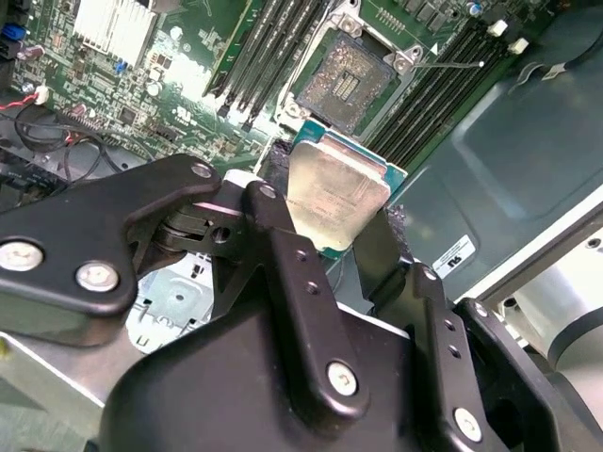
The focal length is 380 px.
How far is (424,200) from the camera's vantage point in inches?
11.27

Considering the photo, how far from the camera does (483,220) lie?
0.726 ft

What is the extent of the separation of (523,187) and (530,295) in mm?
191

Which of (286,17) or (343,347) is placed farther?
(286,17)

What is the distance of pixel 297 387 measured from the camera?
6.1cm

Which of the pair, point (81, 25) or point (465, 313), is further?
point (81, 25)

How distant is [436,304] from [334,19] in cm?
22.1

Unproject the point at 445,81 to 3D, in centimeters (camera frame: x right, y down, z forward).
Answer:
(10.6, -10.4, 27.1)

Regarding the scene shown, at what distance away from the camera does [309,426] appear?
0.059 metres

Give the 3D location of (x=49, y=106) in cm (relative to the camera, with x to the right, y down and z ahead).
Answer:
(-19.9, -9.3, 29.4)

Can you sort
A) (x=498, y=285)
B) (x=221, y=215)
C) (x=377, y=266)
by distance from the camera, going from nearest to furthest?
(x=221, y=215) → (x=377, y=266) → (x=498, y=285)

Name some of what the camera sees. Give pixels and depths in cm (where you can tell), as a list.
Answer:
- thin wire lever (453,65)
- cpu (334,193): 14.6 cm

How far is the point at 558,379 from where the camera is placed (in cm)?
29.2

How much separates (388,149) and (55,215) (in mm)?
268

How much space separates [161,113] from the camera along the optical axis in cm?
29.5

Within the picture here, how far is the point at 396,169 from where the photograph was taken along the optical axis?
143 mm

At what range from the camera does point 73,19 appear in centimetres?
25.6

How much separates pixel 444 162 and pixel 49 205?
0.272 meters
